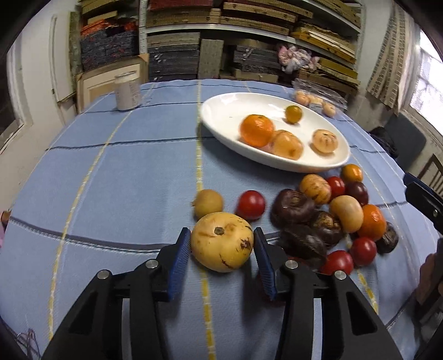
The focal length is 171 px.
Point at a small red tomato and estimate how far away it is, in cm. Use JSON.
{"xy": [251, 205], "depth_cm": 14.7}
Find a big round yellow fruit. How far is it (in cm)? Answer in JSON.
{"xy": [222, 241], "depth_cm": 10.5}
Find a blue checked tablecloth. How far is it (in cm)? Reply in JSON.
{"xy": [124, 180], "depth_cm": 18.0}
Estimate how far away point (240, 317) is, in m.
0.100
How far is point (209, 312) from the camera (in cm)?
10.1
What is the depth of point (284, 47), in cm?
94.8
